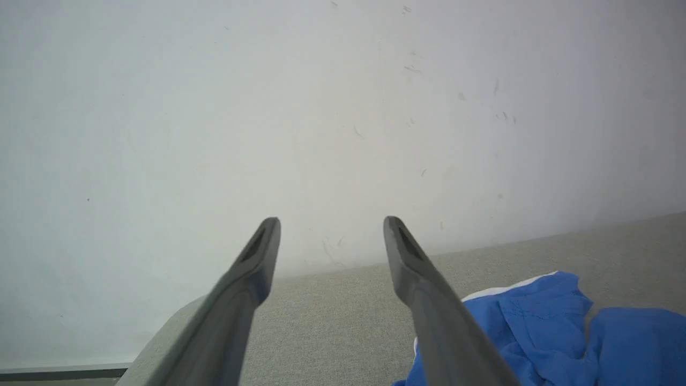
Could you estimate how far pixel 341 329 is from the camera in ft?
1.118

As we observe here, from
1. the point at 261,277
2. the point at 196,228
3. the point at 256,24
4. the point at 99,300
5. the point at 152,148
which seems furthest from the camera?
the point at 99,300

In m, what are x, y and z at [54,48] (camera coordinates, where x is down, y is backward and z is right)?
(-0.260, -0.457, -0.543)

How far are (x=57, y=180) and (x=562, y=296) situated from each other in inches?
36.40

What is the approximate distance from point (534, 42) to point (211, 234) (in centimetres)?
75.1

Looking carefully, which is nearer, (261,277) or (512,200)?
(261,277)

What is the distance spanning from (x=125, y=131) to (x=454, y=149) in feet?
2.169

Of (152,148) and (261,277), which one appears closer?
(261,277)

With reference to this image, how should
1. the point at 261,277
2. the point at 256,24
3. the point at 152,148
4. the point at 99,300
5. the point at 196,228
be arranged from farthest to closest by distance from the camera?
1. the point at 99,300
2. the point at 196,228
3. the point at 152,148
4. the point at 256,24
5. the point at 261,277

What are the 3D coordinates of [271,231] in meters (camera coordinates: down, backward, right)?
(0.017, -0.095, -0.025)

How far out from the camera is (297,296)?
43.9 centimetres

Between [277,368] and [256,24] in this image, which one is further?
[256,24]

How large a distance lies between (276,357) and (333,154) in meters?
0.351

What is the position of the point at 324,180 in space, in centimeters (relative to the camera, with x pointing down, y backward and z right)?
(-1.2, -54.9, -3.7)

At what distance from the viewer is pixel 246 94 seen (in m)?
0.488

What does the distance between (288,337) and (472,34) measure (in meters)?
0.561

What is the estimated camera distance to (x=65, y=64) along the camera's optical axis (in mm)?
467

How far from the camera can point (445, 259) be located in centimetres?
44.2

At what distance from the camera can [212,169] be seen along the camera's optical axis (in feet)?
1.781

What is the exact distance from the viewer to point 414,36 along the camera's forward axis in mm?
447

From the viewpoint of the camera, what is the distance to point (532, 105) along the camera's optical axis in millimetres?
486

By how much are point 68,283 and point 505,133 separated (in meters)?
1.117

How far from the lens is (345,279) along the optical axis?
45.6 cm
